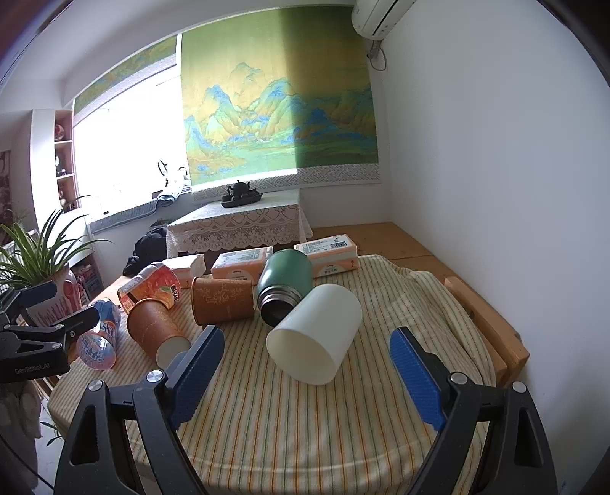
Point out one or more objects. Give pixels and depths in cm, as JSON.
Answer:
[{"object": "striped-cloth desk", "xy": [305, 419], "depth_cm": 18.4}, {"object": "smooth white plastic cup", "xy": [314, 335], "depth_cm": 19.4}, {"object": "green steel flask", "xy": [284, 287], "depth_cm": 28.5}]

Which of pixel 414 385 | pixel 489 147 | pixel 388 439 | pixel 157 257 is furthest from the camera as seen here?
pixel 157 257

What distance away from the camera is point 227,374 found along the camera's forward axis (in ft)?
0.78

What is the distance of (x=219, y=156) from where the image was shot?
159.0cm

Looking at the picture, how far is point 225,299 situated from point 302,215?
84.3 centimetres

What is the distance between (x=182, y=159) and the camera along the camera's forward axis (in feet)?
7.16

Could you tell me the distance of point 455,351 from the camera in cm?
23.1

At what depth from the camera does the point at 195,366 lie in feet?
0.26

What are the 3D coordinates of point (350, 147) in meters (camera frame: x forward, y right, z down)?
(1.584, 0.329, -0.874)

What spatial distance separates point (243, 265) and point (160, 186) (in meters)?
2.62

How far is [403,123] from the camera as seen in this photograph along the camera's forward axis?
4.058 ft

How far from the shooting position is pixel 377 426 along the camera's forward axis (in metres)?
0.16

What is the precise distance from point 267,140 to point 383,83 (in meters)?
1.02

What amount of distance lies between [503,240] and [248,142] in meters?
1.69

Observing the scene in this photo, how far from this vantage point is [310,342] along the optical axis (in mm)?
194

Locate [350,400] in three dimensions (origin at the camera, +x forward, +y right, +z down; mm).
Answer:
(193, 43, 130)

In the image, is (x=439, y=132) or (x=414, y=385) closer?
(x=414, y=385)

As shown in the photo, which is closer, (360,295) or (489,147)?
(360,295)
